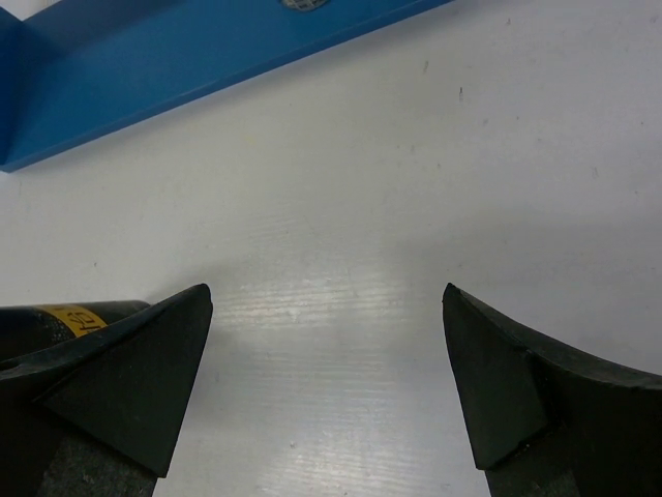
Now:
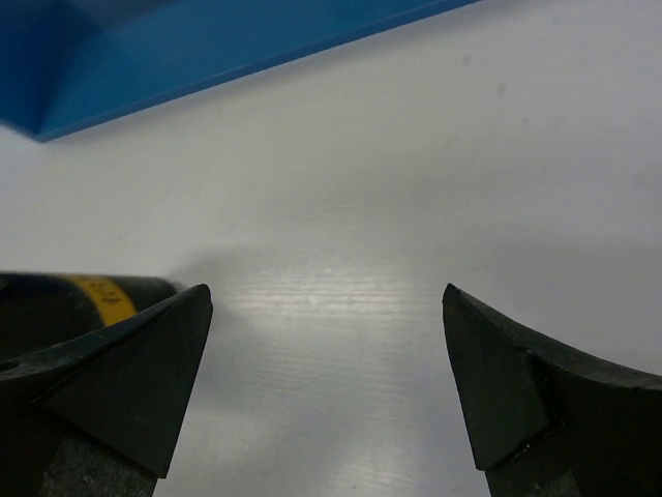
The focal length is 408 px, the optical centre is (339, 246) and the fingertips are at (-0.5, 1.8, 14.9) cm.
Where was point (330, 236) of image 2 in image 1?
[305, 247]
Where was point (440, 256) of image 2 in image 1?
[412, 259]
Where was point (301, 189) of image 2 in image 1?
[274, 203]
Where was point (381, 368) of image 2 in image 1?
[364, 373]
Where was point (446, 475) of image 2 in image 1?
[435, 475]
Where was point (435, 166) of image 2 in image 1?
[402, 171]
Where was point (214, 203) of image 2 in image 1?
[189, 222]
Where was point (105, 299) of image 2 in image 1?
[84, 328]
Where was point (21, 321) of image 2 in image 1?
out of view
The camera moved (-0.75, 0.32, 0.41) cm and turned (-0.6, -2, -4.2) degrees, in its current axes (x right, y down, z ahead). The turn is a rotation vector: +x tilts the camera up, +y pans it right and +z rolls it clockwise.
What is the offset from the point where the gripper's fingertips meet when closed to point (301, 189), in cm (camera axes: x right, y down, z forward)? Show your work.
Match in image 1: (274, 203)
Lens distortion: small
Corrected for the turn = (274, 203) rotated by (0.6, 2, 4.2) degrees = (292, 195)
Shift in x = 292 - 301 = -9 px, too small to triangulate
Depth ≈ 31.4 cm
Right of the camera = (x - centre x) * depth / focal length = (301 - 339) * 31.4 / 408 = -2.9 cm
Down from the camera = (y - centre y) * depth / focal length = (189 - 246) * 31.4 / 408 = -4.4 cm
From the fingertips = (right, down, depth) - fingertips = (-2.9, -4.4, 31.4) - (-0.5, 1.8, 14.9) = (-2.4, -6.2, 16.5) cm
Between the fingers? no
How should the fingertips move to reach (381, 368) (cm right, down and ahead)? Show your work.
Match in image 1: (364, 373)
Lens distortion: small
Corrected for the turn = (364, 373) rotated by (0.6, 2, 4.2) degrees = (369, 371)
Shift in x = 369 - 381 = -12 px
Pixels from centre = 369 - 339 = 30 px
Depth = (focal length * move right - pixels from centre * move ahead) / shift = (408 * (-0.75) - 30 * 0.41) / (-12) = (-306 - 12.3) / (-12) = -318.3 / (-12) = 26.5 cm
Right of the camera = (x - centre x) * depth / focal length = (381 - 339) * 26.5 / 408 = 2.7 cm
Down from the camera = (y - centre y) * depth / focal length = (368 - 246) * 26.5 / 408 = 7.9 cm
From the fingertips = (right, down, depth) - fingertips = (2.7, 7.9, 26.5) - (-0.5, 1.8, 14.9) = (3.2, 6.1, 11.6) cm
Between the fingers? no
